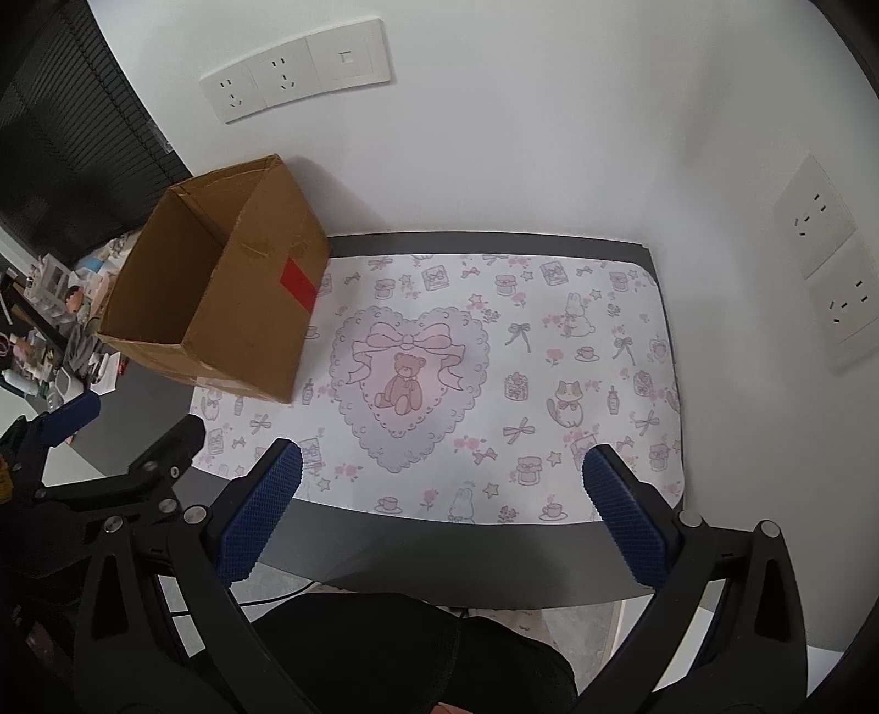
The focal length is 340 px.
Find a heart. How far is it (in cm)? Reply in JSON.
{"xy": [407, 380], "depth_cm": 44.1}
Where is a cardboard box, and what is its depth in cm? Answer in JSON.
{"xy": [212, 301], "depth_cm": 28.1}
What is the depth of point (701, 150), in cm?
26.9
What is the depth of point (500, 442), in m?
0.399
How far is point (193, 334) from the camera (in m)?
0.259
